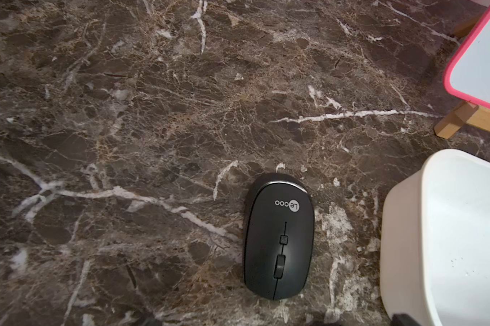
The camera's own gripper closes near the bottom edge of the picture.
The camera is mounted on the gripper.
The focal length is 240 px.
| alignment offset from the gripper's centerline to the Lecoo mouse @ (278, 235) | 0.2 cm right / 2.6 cm down |
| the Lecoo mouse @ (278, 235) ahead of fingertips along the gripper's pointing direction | 8.8 cm |
